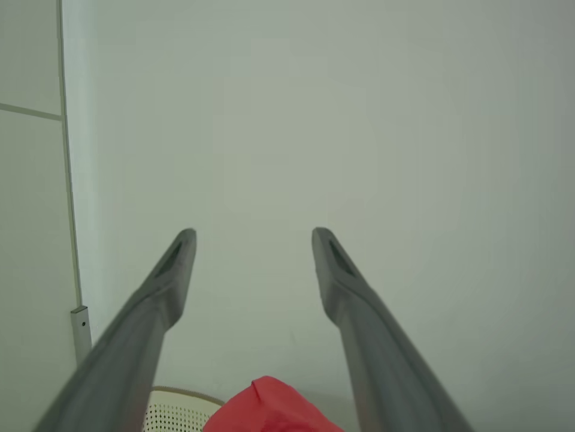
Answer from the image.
(1) Please estimate how far pixel (305, 246) lies from the blank wall near (376, 120). Use mm.
Solution: 271
(2) Tell me the distance from the camera to pixel (560, 144). Use mm.
Solution: 482
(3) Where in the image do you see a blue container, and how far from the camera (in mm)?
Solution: no blue container in view
